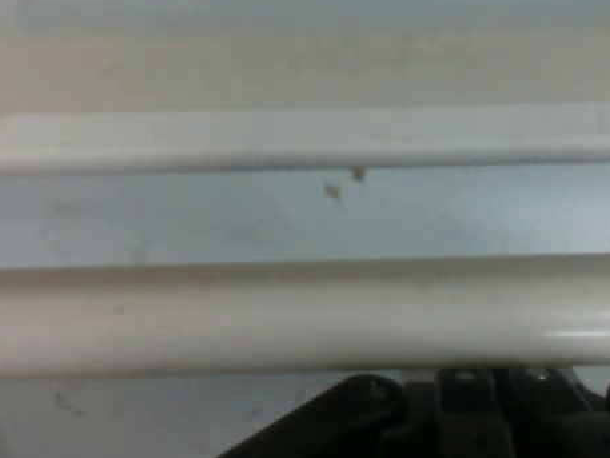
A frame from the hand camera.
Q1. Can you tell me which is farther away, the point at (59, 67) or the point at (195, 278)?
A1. the point at (195, 278)

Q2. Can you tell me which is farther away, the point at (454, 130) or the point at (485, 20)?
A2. the point at (485, 20)

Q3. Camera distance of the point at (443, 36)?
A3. about 133 mm

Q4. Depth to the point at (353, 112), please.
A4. about 124 mm

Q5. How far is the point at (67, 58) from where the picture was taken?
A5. about 133 mm

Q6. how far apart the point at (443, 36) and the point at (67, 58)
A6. about 62 mm

